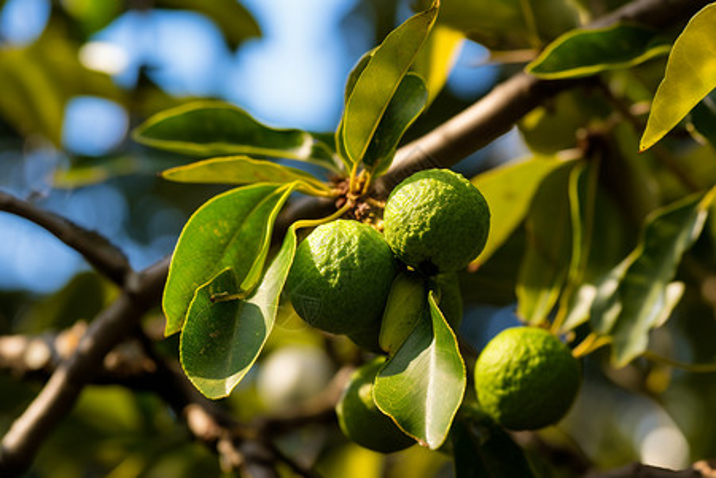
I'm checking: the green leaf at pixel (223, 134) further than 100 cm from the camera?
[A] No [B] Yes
A
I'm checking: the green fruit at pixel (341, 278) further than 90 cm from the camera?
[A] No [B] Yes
A
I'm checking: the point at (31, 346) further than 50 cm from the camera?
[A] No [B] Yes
B
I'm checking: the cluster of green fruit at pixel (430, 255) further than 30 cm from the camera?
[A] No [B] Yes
B
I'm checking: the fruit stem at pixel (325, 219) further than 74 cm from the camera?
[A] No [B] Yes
A
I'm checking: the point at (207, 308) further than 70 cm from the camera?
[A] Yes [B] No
B
